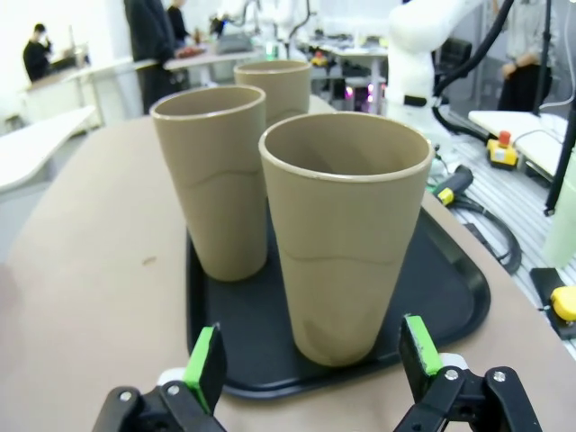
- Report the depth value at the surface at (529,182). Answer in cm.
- 71.0 cm
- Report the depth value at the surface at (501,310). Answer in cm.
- 24.9 cm
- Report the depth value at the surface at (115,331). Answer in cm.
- 25.2 cm
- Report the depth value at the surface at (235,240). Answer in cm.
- 26.8 cm
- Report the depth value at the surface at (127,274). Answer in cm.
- 31.1 cm
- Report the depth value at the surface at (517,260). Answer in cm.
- 48.2 cm
